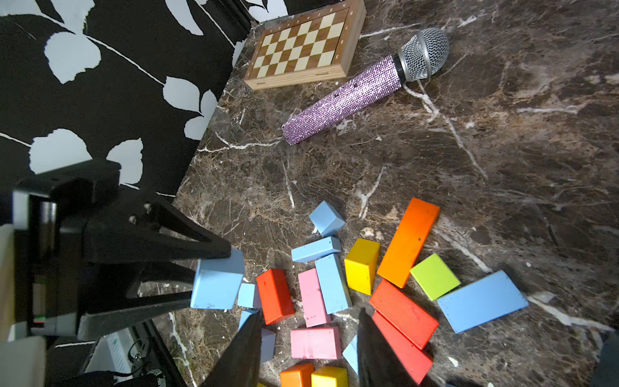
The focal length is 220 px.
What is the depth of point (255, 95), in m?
0.488
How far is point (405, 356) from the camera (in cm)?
20.6
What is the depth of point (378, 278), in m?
0.250
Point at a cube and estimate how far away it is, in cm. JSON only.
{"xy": [217, 280], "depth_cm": 14.5}
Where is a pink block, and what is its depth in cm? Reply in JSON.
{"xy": [315, 343], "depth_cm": 25.3}
